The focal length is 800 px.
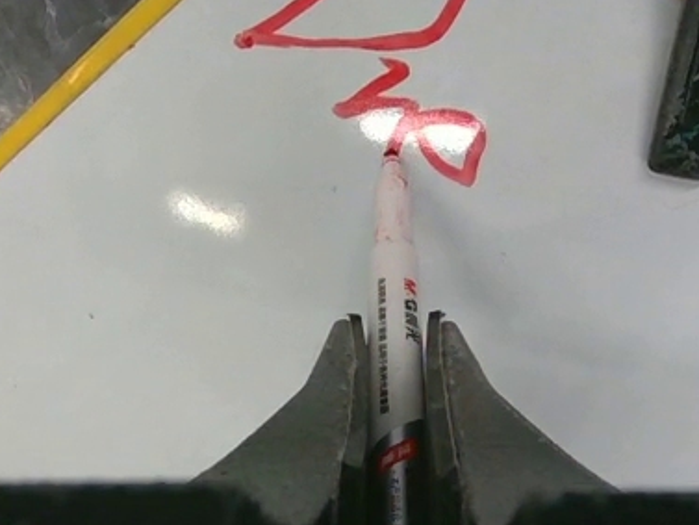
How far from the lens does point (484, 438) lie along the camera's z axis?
0.087 metres

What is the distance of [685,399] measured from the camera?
0.183m

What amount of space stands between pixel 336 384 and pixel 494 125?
0.299 ft

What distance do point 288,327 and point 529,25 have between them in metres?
0.096

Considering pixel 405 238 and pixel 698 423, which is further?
pixel 698 423

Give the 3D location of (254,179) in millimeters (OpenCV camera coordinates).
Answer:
(-23, -21, 199)

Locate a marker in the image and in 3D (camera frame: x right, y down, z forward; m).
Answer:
(395, 234), at (0.010, -0.006, 0.161)

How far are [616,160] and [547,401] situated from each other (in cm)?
6.2

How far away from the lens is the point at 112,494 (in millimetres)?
35

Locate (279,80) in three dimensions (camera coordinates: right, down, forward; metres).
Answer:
(-0.016, -0.043, 0.189)

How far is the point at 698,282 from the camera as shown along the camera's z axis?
0.173 metres

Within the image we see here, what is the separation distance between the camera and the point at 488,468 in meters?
0.078

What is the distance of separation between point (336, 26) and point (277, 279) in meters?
0.065

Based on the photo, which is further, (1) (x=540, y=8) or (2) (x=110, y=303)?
(2) (x=110, y=303)

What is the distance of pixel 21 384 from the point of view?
0.801ft

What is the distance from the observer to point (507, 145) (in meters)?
0.177

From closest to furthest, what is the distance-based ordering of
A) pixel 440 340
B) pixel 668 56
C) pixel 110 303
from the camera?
pixel 440 340
pixel 668 56
pixel 110 303

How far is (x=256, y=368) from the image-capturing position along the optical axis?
0.217 meters
